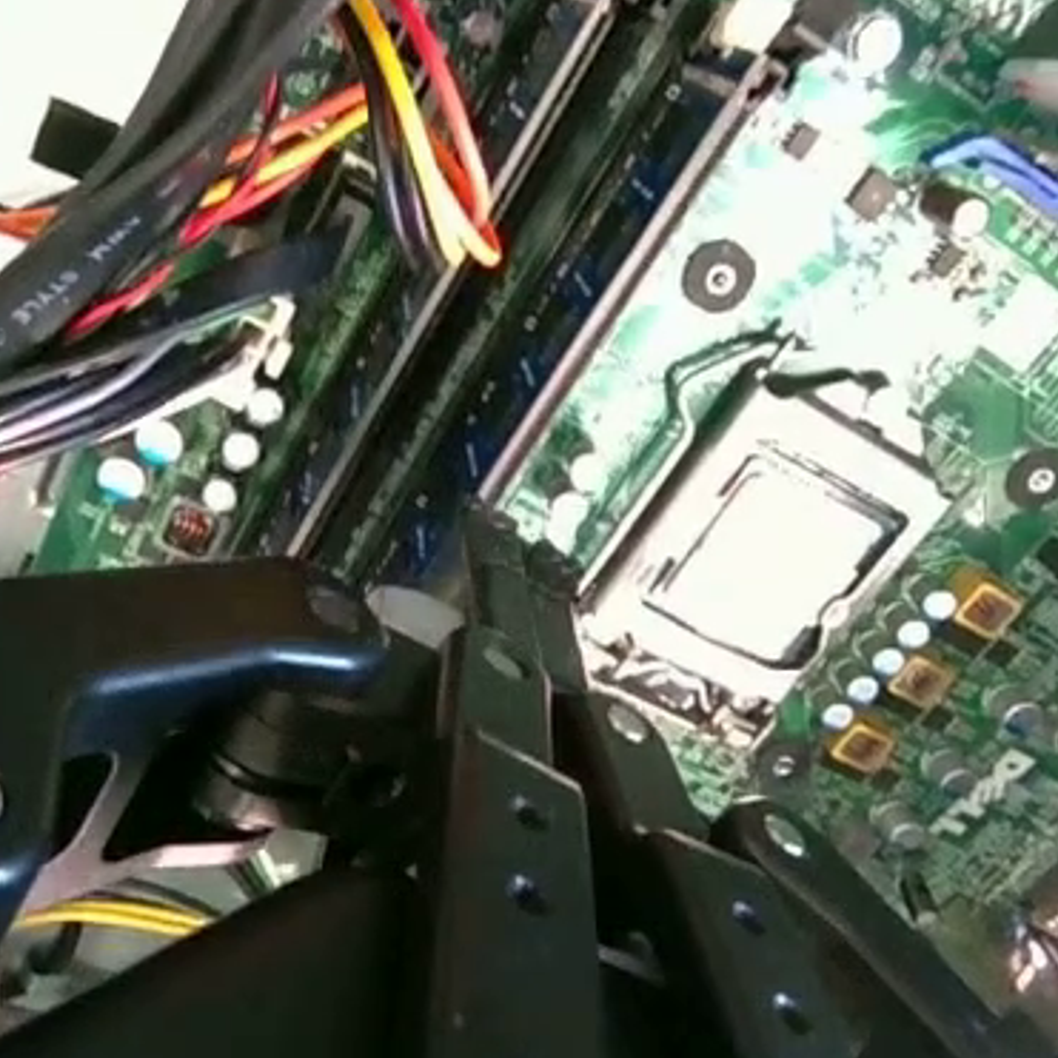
Operator: how far apart the motherboard at [891, 357] and the processor socket at [791, 511]
Robot: approximately 3.0 centimeters
Operator: Estimate how far from the lens the processor socket at [791, 511] is.
Robot: approximately 20.1 centimeters
Operator: Looking at the processor socket at [791, 511], how wide is it?
Robot: approximately 5.6 centimeters
